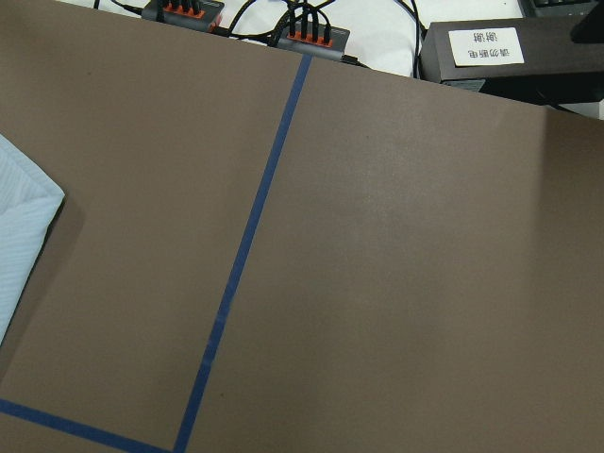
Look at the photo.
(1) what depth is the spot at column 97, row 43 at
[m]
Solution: 0.469 meters
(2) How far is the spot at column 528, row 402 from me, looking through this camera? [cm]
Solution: 36.5 centimeters
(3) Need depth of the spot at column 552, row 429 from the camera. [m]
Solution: 0.359 meters
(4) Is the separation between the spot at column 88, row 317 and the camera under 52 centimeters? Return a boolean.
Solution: true
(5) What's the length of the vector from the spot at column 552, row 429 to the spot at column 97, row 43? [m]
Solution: 0.572 meters
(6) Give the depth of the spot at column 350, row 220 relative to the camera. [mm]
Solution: 411 millimeters
